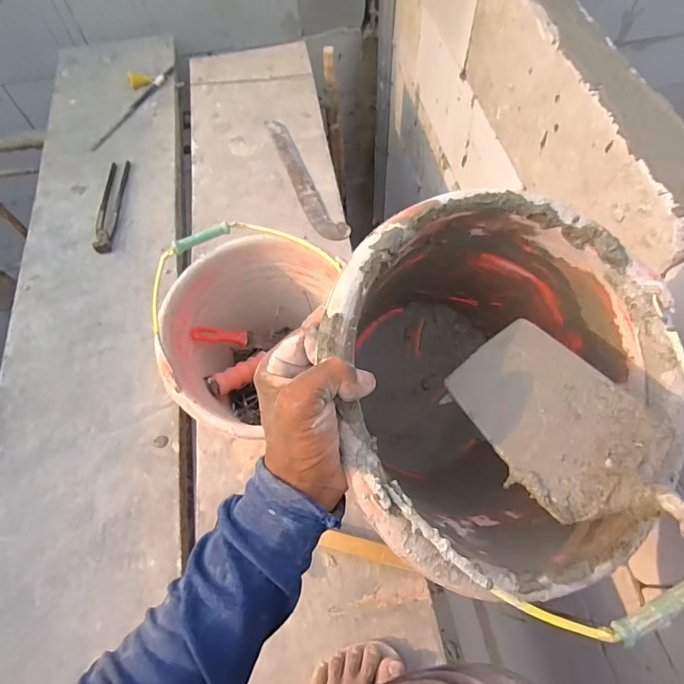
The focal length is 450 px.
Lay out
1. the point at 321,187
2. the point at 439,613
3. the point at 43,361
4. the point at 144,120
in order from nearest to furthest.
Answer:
the point at 43,361 → the point at 321,187 → the point at 144,120 → the point at 439,613

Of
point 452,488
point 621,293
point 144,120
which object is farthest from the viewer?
point 144,120

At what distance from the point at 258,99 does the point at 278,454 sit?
107.2cm

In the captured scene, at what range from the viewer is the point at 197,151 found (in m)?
1.02

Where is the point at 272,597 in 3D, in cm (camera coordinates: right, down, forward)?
(-4.4, 16.3, 28.6)

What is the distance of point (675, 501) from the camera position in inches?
9.68

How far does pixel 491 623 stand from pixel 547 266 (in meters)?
1.56

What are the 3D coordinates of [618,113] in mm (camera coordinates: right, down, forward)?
(326, -269, 528)

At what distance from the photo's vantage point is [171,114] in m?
1.09

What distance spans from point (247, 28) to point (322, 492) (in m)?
1.56

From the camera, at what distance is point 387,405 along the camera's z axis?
0.49 metres

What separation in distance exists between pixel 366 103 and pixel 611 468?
1652 mm

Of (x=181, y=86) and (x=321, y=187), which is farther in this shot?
(x=181, y=86)

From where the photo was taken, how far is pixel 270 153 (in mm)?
995

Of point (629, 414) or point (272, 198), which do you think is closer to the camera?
point (629, 414)

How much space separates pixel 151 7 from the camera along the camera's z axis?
1.27m

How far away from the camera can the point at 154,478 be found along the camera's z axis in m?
0.67

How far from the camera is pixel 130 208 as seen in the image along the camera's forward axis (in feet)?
3.08

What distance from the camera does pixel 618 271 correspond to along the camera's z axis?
1.138ft

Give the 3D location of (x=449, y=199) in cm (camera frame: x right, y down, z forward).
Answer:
(7.7, -10.3, 32.3)

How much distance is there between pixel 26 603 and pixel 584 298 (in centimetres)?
77.9

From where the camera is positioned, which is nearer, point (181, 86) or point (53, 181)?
point (53, 181)

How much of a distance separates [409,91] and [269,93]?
433 millimetres
